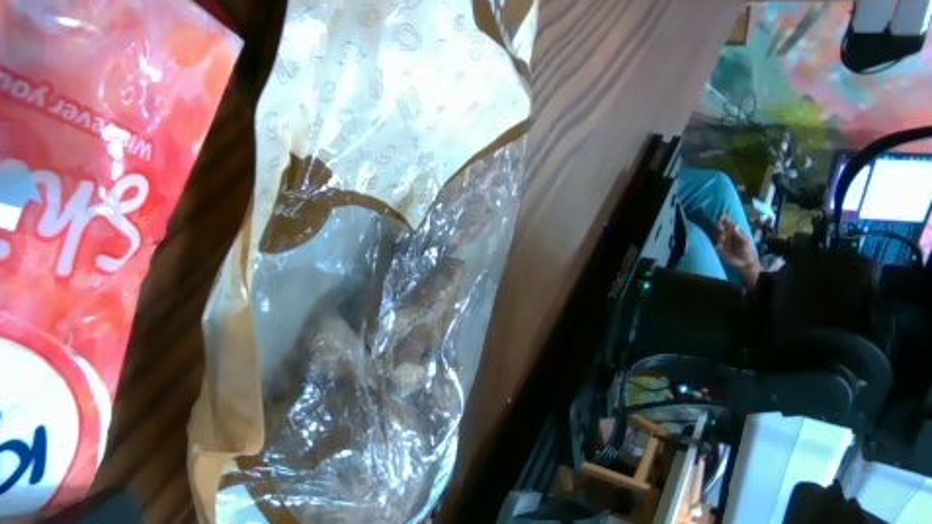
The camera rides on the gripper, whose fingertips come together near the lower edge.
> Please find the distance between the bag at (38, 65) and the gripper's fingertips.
8cm
